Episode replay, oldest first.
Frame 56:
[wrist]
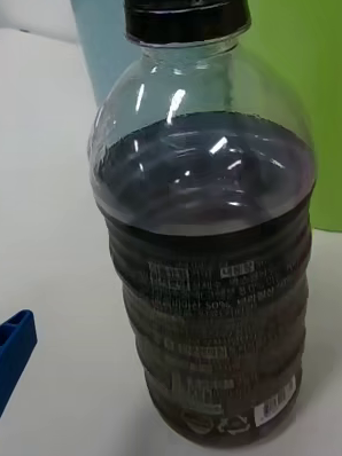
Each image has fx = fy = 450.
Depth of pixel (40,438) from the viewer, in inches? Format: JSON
{"answer_in": 8.1}
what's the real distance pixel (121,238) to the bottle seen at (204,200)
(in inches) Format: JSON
{"answer_in": 1.1}
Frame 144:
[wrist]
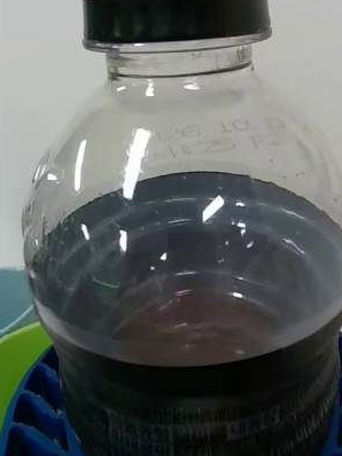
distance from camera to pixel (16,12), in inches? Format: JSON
{"answer_in": 15.6}
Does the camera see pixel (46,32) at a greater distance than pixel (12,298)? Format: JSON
{"answer": false}
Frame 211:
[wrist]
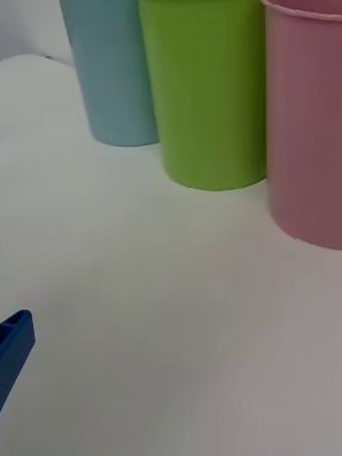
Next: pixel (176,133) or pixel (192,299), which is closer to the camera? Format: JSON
{"answer": "pixel (192,299)"}
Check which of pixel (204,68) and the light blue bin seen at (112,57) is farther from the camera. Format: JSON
{"answer": "light blue bin seen at (112,57)"}
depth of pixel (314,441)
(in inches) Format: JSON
{"answer_in": 11.7}
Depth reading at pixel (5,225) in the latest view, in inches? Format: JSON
{"answer_in": 20.6}
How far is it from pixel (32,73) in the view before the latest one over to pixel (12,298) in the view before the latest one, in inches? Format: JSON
{"answer_in": 9.3}
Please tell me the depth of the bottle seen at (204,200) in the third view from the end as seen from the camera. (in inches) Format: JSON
{"answer_in": 4.5}
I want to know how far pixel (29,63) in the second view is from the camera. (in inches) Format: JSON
{"answer_in": 16.1}
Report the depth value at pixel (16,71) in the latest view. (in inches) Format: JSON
{"answer_in": 37.6}
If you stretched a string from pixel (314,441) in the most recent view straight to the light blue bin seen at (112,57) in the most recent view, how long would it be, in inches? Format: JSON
{"answer_in": 18.2}
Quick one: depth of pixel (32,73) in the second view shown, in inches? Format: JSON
{"answer_in": 16.2}
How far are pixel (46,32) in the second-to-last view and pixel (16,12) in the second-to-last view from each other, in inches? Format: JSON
{"answer_in": 1.4}
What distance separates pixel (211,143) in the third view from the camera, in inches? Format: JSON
{"answer_in": 19.4}
